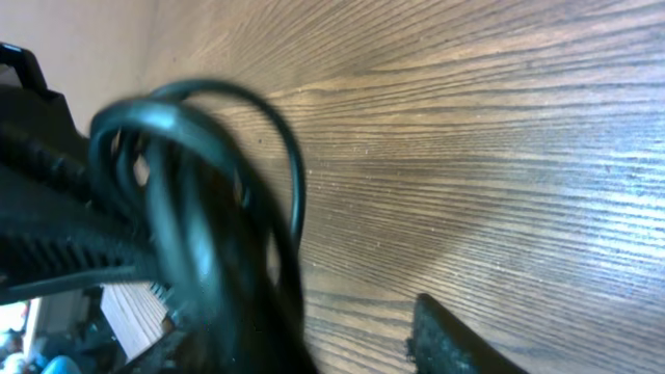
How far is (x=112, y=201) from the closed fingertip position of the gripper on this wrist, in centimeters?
7.5

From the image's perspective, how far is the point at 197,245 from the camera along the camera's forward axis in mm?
87

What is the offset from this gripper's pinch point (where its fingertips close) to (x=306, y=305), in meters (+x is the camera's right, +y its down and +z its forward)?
(-0.019, 0.065, 0.184)

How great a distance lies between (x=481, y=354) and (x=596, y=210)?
130mm

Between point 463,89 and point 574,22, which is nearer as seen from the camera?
point 574,22

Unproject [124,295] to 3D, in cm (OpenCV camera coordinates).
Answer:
(-40.7, 21.9, 66.3)

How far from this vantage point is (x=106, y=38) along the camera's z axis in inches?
30.92

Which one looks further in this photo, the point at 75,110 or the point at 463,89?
the point at 75,110

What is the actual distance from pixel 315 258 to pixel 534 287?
161 millimetres

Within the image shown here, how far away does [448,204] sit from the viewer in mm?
202

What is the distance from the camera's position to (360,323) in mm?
236

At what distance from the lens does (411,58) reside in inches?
9.39

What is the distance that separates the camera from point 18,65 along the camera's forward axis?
0.132 metres

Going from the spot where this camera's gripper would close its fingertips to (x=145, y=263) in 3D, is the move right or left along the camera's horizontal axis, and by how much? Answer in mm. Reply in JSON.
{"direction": "left", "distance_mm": 60}

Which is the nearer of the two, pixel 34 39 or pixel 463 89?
pixel 463 89

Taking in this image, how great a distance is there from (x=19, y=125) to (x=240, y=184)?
75 millimetres

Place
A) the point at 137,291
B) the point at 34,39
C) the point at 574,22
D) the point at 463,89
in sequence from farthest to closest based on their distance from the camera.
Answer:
the point at 34,39, the point at 137,291, the point at 463,89, the point at 574,22

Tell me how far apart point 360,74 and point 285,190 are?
0.127m

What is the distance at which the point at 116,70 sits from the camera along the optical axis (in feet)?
2.641

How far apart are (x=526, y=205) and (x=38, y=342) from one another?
3.476m

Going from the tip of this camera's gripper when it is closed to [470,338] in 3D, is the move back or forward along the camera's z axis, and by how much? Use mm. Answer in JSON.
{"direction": "back", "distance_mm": 28}

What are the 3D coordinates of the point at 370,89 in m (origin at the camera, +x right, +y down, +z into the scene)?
(0.032, -0.075, 0.264)

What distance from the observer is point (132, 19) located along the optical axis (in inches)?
32.14

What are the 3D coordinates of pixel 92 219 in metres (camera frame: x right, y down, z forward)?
(-0.072, 0.010, 0.101)

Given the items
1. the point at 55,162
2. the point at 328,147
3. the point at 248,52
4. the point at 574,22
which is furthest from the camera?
the point at 248,52

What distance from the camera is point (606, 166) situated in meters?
0.150
